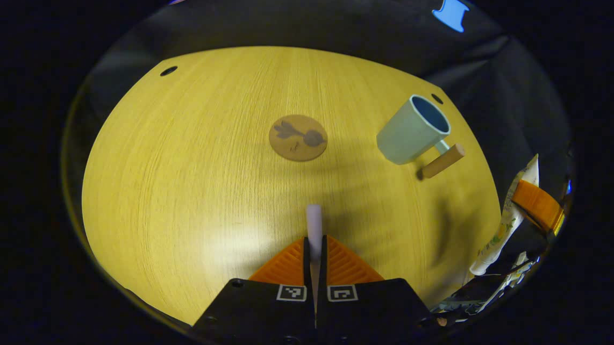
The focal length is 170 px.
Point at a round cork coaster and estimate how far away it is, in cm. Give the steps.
Position in the image: (297, 133)
Opposite edges: (269, 138), (327, 138)
Span in pixels = 327 - 269 = 58 px
Actual span ≈ 7.5 cm
Distance from the camera = focal length × actual span / span in pixels = 170 × 7.5 / 58 = 22.0 cm
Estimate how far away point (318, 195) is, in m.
0.19
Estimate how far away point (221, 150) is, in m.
0.19
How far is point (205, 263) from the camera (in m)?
0.13
